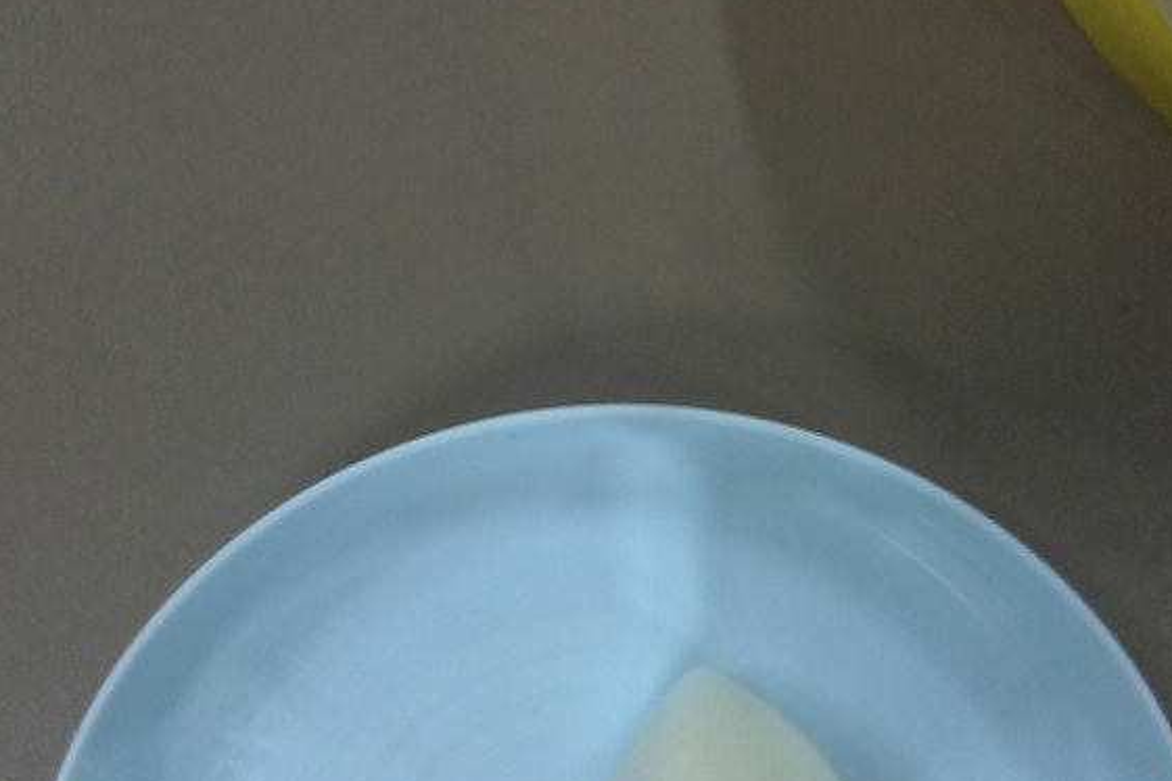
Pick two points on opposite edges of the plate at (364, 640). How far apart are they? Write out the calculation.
Real span ≈ 15.6 cm
Edges: (124, 657), (1127, 657)
Apparent span = 1127 - 124 = 1003 px
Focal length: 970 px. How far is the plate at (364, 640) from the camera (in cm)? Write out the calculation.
Depth = focal length · real span / apparent span = 970 · 15.6 / 1003 = 15.1 cm
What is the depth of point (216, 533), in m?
0.169
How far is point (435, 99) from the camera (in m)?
0.162
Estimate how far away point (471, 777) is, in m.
0.166
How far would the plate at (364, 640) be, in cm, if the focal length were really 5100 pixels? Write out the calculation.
Depth = focal length · real span / apparent span = 5100 · 15.6 / 1003 = 79.3 cm
